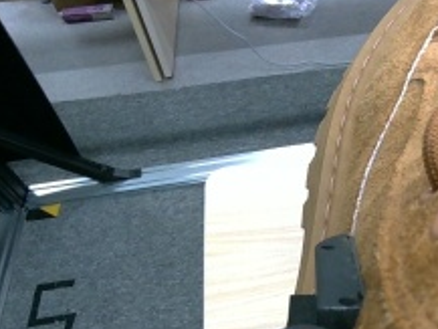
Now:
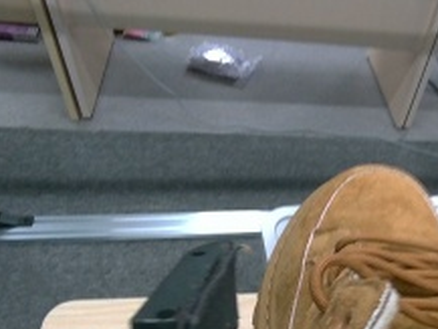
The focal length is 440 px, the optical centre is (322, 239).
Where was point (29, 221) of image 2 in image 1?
[138, 172]
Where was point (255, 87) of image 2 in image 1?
[319, 24]
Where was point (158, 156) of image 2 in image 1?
[238, 102]
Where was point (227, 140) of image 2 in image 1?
[300, 78]
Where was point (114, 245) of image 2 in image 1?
hidden
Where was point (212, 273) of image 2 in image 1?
on the gripper
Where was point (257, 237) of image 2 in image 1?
hidden
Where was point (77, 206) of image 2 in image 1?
[176, 156]
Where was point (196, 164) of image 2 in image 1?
[275, 104]
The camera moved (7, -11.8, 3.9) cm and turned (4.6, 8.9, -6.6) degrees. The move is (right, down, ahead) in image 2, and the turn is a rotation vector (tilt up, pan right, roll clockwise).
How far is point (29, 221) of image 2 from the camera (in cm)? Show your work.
Match in image 1: (138, 172)
Lens distortion: small
Corrected for the turn = (138, 172) rotated by (-4.6, -8.9, 6.6) degrees = (62, 178)
Shift in y = 178 - 221 = -43 px
Pixels from centre = 178 - 239 = -61 px
Depth = (focal length · move down - pixels from centre · move ahead) / shift = (440 · (-11.8) - (-61) · 3.9) / (-43) = (-5192 - (-237.9)) / (-43) = -4954.1 / (-43) = 115.2 cm
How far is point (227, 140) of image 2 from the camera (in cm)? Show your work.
Match in image 1: (300, 78)
Lens distortion: small
Corrected for the turn = (300, 78) rotated by (-4.6, -8.9, 6.6) degrees = (249, 109)
Shift in y = 109 - 140 = -31 px
Pixels from centre = 109 - 239 = -130 px
Depth = (focal length · move down - pixels from centre · move ahead) / shift = (440 · (-11.8) - (-130) · 3.9) / (-31) = (-5192 - (-507)) / (-31) = -4685 / (-31) = 151.1 cm
